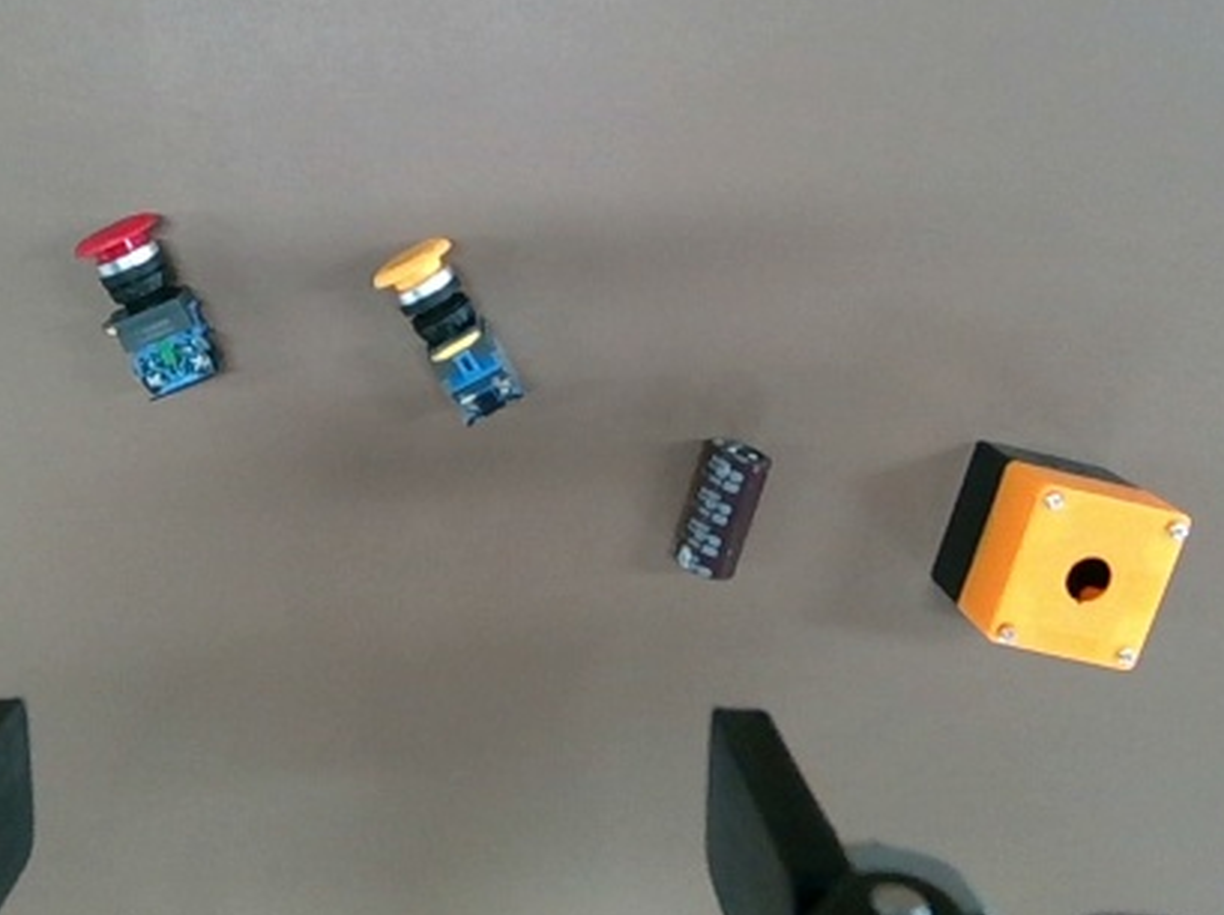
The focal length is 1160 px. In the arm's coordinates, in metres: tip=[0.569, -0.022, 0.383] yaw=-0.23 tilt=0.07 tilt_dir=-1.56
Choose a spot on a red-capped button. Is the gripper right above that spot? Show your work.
Red-capped button: at (121, 237)
Where the gripper would land: (411, 307)
Error right in the picture ≈ -0.126 m
Error up in the picture ≈ 0.033 m
Picture right, in the arm's axes = (cos(yaw), sin(yaw)) = (cos(-0.23), sin(-0.23)) = (0.974, -0.228)
Picture up, in the arm's axes = (-sin(yaw), cos(yaw)) = (0.228, 0.974)
Move = error right × picture right + error up × picture up = -0.126 × (0.974, -0.228) + 0.033 × (0.228, 0.974) = (-0.115, 0.061) m
Target = tip + move = (0.569, -0.022) + (-0.115, 0.061) = (0.454, 0.039) m
Length of the move = √((-0.115)² + 0.061²) = 0.130 m
Lined up (within 0.02 m)? 0.130 ≥ 0.02, so no
